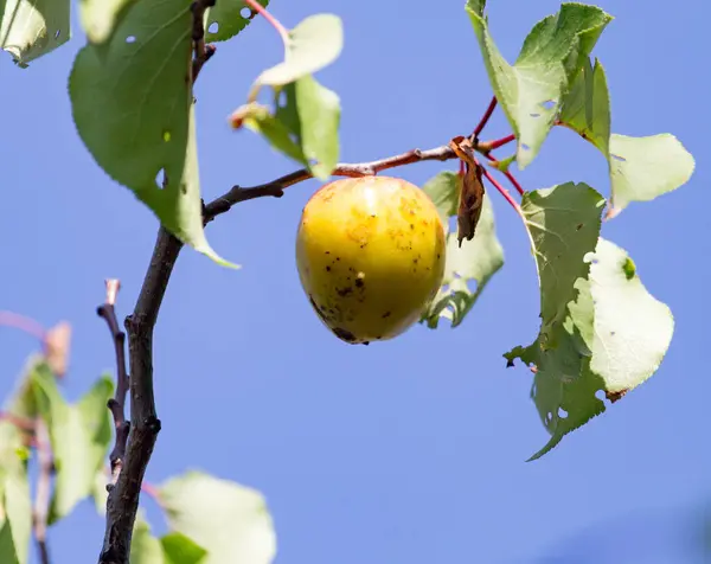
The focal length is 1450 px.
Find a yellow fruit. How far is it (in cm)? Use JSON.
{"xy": [370, 256], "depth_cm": 40.1}
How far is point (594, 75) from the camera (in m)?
0.394
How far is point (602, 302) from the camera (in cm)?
43.5
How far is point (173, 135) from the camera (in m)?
0.349
